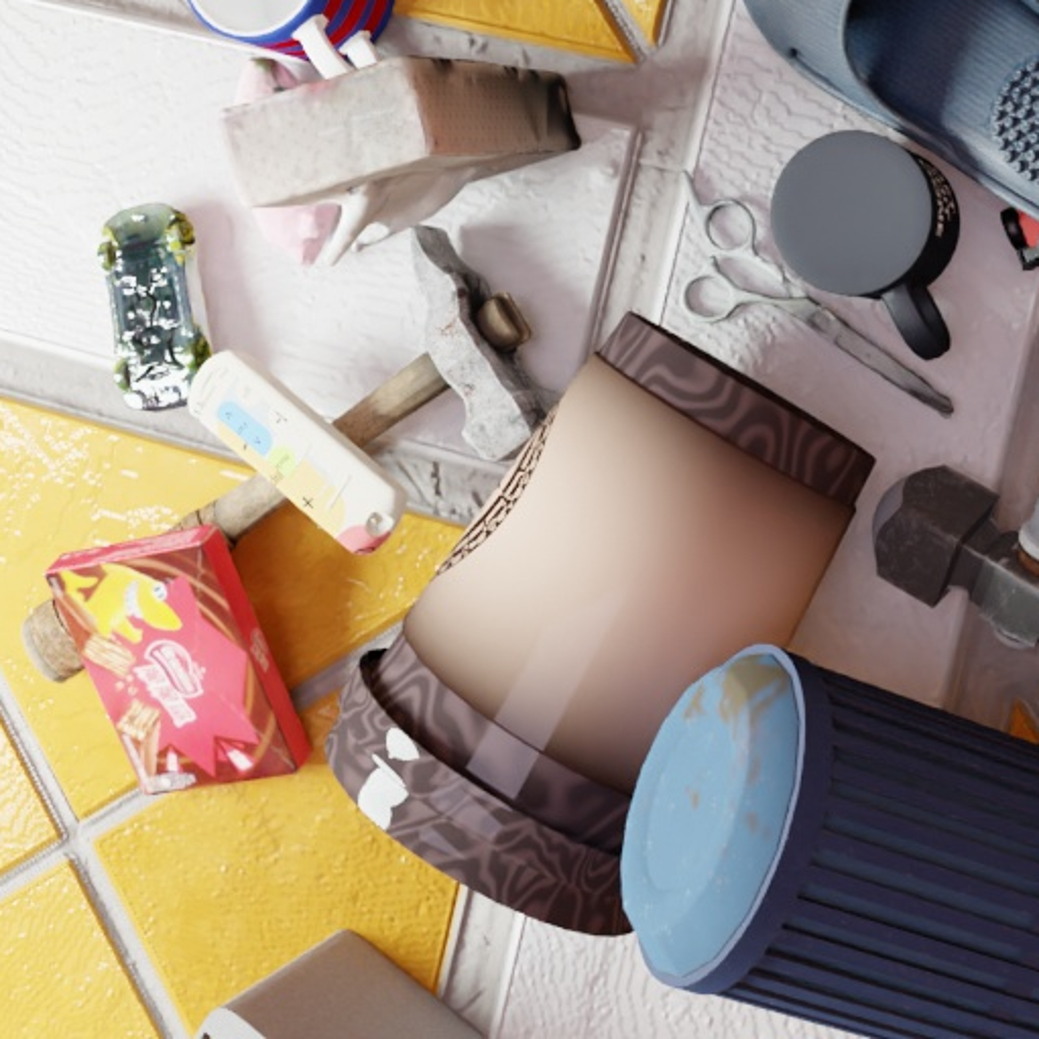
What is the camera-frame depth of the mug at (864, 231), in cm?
82.9
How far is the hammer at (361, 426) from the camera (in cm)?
92.2
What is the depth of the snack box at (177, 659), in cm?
91.5
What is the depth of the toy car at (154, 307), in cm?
94.1
